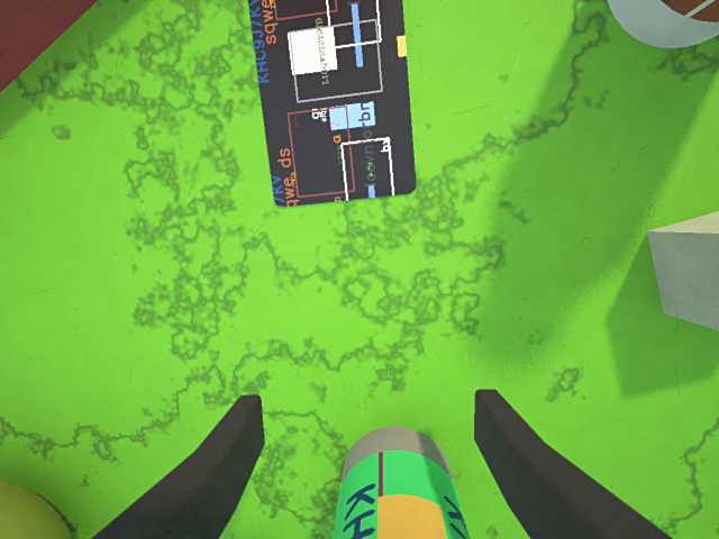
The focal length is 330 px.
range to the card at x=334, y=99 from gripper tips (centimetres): 11.0
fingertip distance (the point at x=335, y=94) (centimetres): 11.1
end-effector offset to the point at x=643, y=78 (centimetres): right by 9.4, up by 10.8, forward by 2.9
